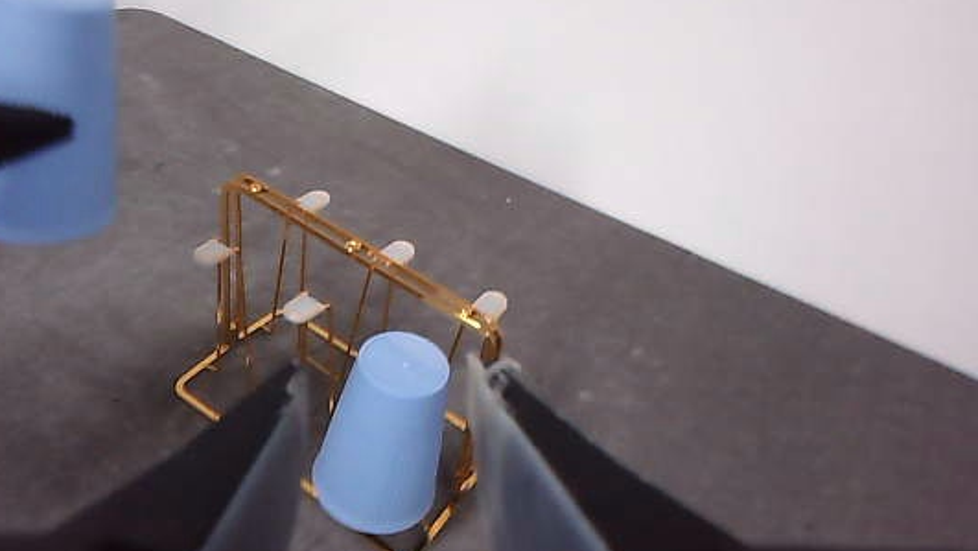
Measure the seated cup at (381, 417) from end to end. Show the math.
Actual span ≈ 12.8 cm
Edges: (367, 532), (393, 331)
Apparent span = √((393 - 367)² + (532 - 331)²) = 203 px
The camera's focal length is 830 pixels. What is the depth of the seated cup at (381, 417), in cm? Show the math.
Distance from the camera = focal length × actual span / apparent span = 830 × 12.8 / 203 = 52.3 cm
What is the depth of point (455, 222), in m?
0.861
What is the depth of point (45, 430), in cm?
58.7
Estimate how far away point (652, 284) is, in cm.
82.1
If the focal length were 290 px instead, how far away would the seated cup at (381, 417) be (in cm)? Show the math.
Distance from the camera = focal length × actual span / apparent span = 290 × 12.8 / 203 = 18.3 cm
